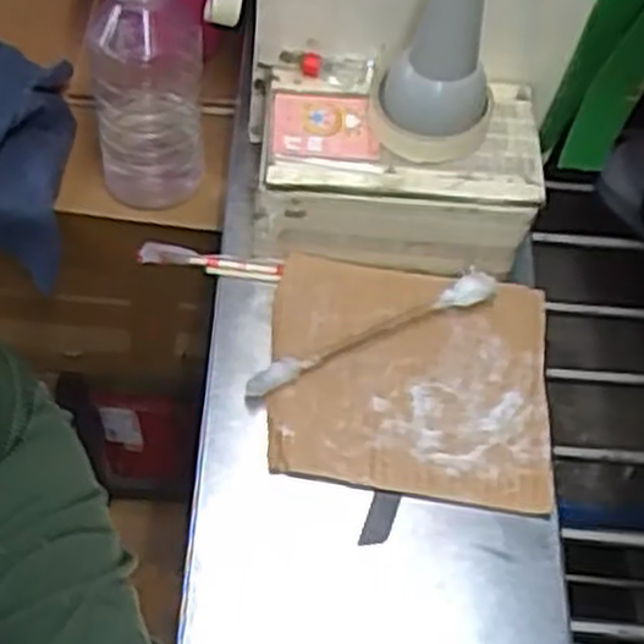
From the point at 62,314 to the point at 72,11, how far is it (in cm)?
31.9

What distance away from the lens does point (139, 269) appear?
0.934m

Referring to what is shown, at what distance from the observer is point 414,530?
63.2 centimetres

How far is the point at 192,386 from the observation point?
112.5 cm

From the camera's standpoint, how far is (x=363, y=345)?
691 mm

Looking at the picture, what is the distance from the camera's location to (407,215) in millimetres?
690

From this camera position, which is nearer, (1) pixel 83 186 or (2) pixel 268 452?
(2) pixel 268 452

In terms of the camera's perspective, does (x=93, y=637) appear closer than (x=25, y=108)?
Yes

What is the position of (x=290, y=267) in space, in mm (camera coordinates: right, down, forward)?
(-25, -41, 725)

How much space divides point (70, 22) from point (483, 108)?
49.6cm

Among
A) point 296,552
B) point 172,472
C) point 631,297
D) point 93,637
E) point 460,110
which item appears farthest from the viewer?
point 172,472

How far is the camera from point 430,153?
679mm

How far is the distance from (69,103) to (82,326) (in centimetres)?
24.0

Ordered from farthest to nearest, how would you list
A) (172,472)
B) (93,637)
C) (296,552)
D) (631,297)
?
(172,472) → (631,297) → (296,552) → (93,637)

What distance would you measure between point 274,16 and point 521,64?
192mm

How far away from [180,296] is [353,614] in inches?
17.95

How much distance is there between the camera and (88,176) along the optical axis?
0.869 metres

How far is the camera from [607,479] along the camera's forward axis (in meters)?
0.860

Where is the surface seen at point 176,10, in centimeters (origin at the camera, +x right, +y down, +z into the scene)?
(-12.1, -25.8, 79.2)

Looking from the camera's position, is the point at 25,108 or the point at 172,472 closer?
the point at 25,108

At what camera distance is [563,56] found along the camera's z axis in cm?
74.4

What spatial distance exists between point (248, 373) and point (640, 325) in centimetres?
35.5

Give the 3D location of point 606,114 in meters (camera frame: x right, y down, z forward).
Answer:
(0.220, -0.162, 0.787)
